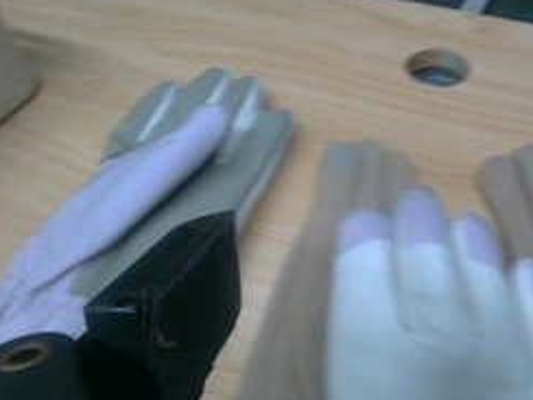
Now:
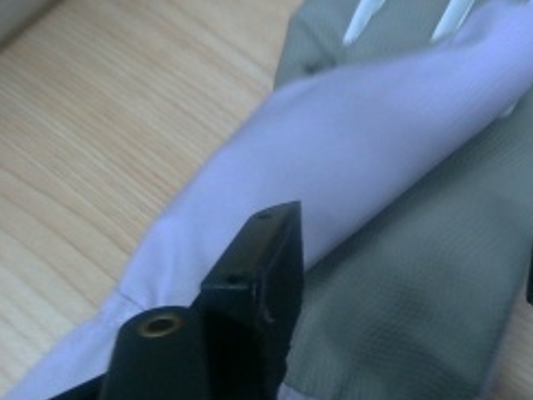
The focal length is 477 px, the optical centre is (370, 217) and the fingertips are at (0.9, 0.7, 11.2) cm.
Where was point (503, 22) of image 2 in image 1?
[198, 115]
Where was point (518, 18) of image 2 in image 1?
[205, 112]
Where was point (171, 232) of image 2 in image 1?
[34, 248]
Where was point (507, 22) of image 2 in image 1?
[200, 115]
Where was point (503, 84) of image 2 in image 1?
[198, 142]
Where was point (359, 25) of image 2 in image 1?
[149, 131]
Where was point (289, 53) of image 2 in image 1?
[107, 151]
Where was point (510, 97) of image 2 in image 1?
[205, 148]
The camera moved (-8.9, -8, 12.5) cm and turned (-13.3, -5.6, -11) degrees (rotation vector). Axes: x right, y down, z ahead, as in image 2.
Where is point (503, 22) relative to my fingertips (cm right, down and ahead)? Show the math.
Same point in image 1: (198, 115)
Lens distortion: small
With the camera's turn undone = (198, 115) rotated by (13.3, 5.6, 11) degrees = (271, -33)
Shift in x = 271 - 503 = -232 px
Pixels from centre = 271 - 370 = -99 px
Depth = (focal length * move right - pixels from centre * move ahead) / shift = (477 * (-8.9) - (-99) * 12.5) / (-232) = (-4245.3 - (-1237.5)) / (-232) = -3007.8 / (-232) = 13.0 cm
Right of the camera = (x - centre x) * depth / focal length = (503 - 370) * 13.0 / 477 = 3.6 cm
Down from the camera = (y - centre y) * depth / focal length = (22 - 217) * 13.0 / 477 = -5.3 cm
From the fingertips = (right, down, depth) - fingertips = (3.6, -5.3, 13.0) - (0.9, 0.7, 11.2) = (2.7, -6.0, 1.8) cm
If I closed now, would that point be between the fingertips? no
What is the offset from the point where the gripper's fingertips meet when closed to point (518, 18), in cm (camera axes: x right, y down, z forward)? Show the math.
Same point in image 1: (205, 112)
Lens distortion: small
With the camera's turn undone = (205, 112) rotated by (13.3, 5.6, 11) degrees = (279, -35)
Shift in x = 279 - 518 = -239 px
Pixels from centre = 279 - 370 = -91 px
Depth = (focal length * move right - pixels from centre * move ahead) / shift = (477 * (-8.9) - (-91) * 12.5) / (-239) = (-4245.3 - (-1137.5)) / (-239) = -3107.8 / (-239) = 13.0 cm
Right of the camera = (x - centre x) * depth / focal length = (518 - 370) * 13.0 / 477 = 4.0 cm
Down from the camera = (y - centre y) * depth / focal length = (18 - 217) * 13.0 / 477 = -5.4 cm
From the fingertips = (right, down, depth) - fingertips = (4.0, -5.4, 13.0) - (0.9, 0.7, 11.2) = (3.1, -6.1, 1.8) cm
If I closed now, would that point be between the fingertips? no
